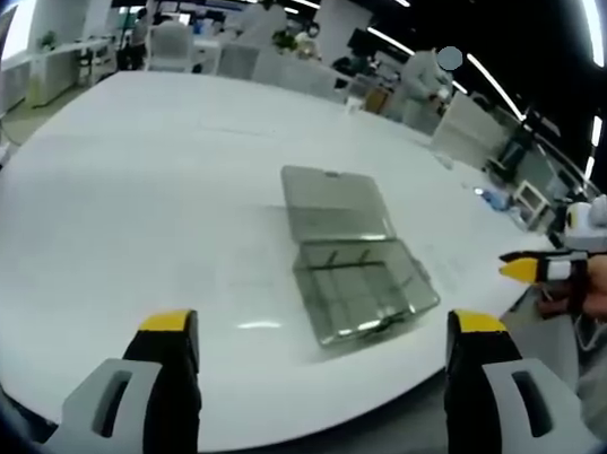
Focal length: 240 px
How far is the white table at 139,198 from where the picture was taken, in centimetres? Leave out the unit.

29.5

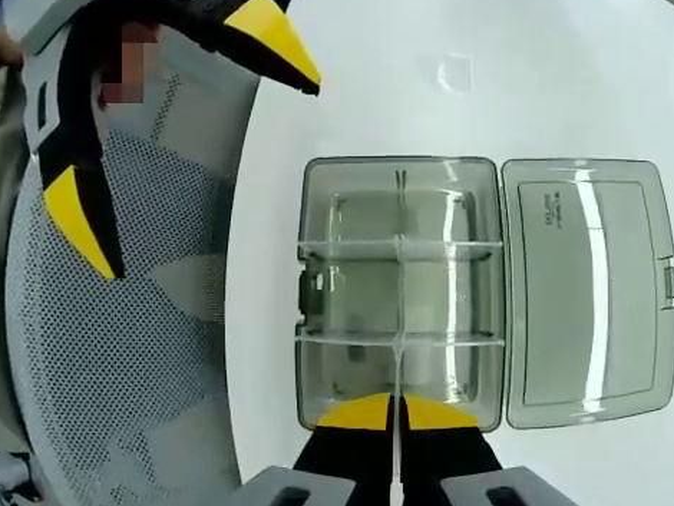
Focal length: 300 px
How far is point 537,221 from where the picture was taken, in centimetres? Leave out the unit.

15.4

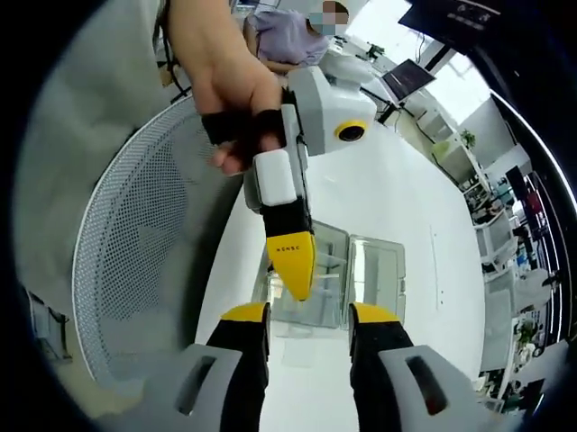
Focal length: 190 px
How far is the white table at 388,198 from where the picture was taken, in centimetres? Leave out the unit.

49.6

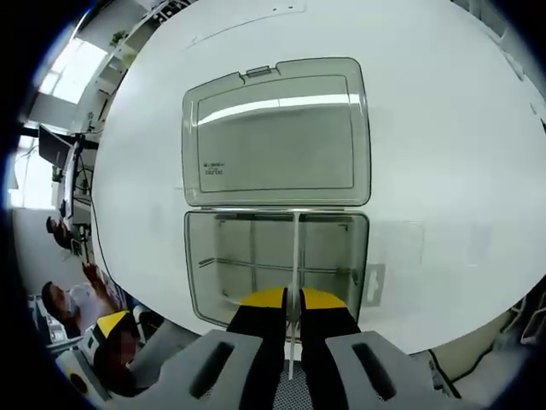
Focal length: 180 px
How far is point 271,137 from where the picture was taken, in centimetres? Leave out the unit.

13.7

